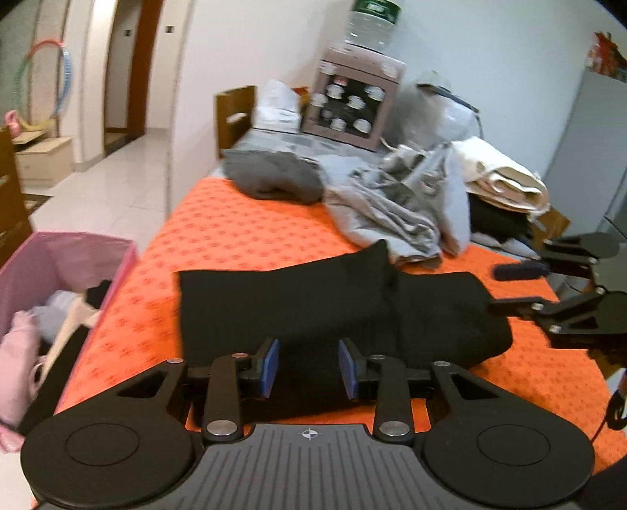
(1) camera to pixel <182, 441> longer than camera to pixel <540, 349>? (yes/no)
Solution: no
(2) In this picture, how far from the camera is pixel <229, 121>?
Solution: around 69.4 cm
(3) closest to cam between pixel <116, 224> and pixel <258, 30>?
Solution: pixel <258, 30>
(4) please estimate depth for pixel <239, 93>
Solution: around 79.3 cm
